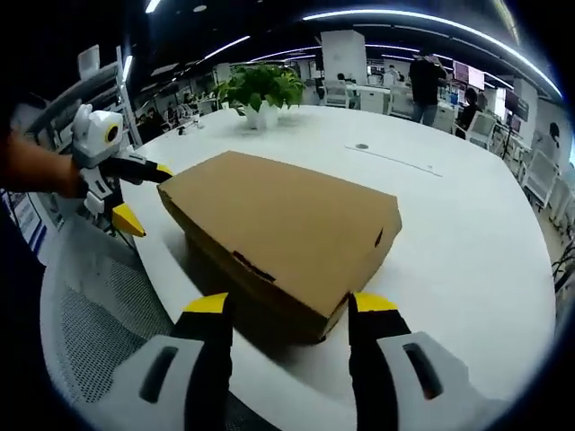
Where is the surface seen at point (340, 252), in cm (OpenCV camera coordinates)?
(3.5, 2.7, 12.4)

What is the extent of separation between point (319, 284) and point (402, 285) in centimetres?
16.0

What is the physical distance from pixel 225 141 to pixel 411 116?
2644 millimetres

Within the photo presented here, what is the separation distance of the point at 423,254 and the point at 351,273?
0.635 ft

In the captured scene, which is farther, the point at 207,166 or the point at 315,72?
the point at 315,72

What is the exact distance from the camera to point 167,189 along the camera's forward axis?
0.734 ft

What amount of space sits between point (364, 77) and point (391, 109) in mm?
2647

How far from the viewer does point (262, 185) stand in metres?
0.210

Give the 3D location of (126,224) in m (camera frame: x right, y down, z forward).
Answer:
(-0.181, 0.014, 0.154)

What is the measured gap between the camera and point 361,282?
127 millimetres

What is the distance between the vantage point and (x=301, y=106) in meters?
1.139

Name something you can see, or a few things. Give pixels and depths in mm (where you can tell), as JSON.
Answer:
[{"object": "potted green plant", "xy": [260, 90], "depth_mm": 614}, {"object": "white mesh chair", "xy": [90, 313]}]

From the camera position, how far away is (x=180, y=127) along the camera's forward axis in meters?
1.222

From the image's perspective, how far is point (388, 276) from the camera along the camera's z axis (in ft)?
0.687

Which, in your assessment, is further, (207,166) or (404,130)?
(404,130)

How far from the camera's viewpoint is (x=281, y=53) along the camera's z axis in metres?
4.538

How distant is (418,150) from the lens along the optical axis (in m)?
0.484

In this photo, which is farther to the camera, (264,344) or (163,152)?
(163,152)
